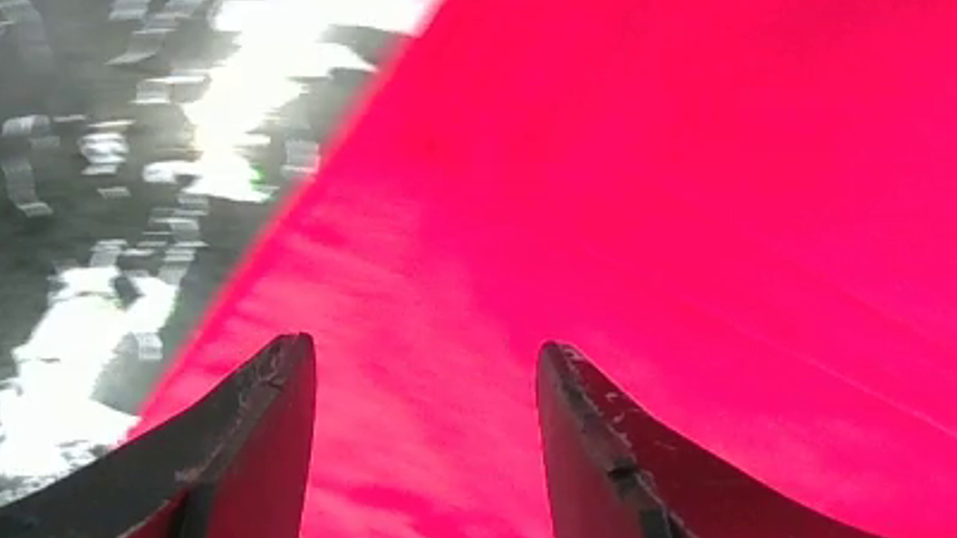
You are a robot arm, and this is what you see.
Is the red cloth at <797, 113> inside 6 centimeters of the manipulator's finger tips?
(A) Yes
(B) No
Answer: (B)
